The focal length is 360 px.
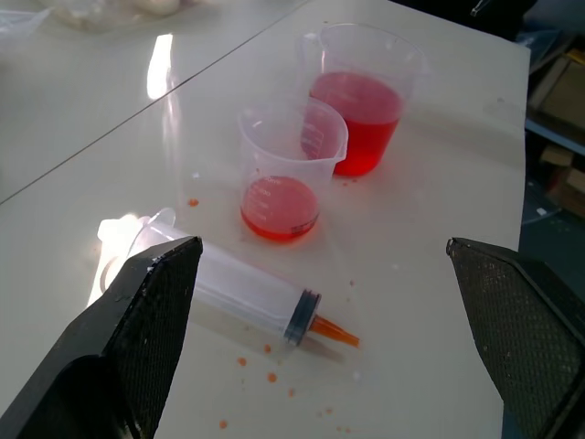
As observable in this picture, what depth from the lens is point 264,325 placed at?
0.733 feet

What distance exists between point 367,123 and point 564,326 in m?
0.27

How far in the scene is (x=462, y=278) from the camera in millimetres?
93

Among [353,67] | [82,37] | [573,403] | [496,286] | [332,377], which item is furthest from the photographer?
[82,37]

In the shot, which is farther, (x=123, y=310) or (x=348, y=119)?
(x=348, y=119)

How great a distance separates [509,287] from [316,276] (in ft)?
0.66

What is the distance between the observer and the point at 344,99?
298mm

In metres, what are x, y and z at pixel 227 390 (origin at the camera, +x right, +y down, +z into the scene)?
(-0.038, 0.099, 0.213)

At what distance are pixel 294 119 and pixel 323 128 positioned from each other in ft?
0.07

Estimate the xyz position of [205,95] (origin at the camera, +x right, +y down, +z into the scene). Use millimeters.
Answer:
(-98, -146, 408)

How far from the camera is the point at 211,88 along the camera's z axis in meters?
0.42

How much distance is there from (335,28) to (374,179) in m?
0.14

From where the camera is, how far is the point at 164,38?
47.3 cm

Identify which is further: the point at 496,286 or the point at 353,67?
the point at 353,67

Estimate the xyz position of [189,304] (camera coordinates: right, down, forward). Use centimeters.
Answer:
(-2.6, 2.0, 9.1)

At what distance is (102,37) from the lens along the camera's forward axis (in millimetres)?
454

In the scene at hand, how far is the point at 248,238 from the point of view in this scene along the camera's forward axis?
0.29 metres

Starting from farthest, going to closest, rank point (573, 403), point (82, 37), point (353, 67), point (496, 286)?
point (82, 37) > point (353, 67) > point (496, 286) > point (573, 403)

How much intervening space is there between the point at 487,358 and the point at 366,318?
0.17 meters

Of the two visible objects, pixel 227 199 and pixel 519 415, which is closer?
pixel 519 415

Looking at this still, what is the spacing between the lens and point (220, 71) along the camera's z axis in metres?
0.44

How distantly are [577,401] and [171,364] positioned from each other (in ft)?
0.25

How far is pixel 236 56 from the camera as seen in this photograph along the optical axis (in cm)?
47.1
